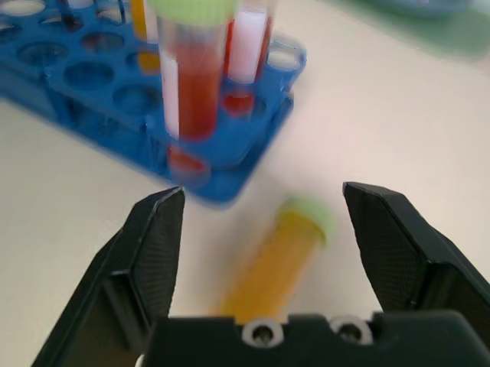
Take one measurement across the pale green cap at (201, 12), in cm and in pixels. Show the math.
Physical size: about 2.8 cm
Endpoints: (155, 12), (233, 12)
Apparent size = 233 - 155 = 78 px
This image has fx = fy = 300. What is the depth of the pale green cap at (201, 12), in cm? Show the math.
Depth = focal length * physical size / apparent size = 300 * 2.8 / 78 = 10.8 cm
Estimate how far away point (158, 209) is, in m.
0.079
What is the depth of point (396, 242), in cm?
7.1
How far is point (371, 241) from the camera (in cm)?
8.5
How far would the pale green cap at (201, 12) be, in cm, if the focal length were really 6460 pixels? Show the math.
Depth = focal length * physical size / apparent size = 6460 * 2.8 / 78 = 231.9 cm
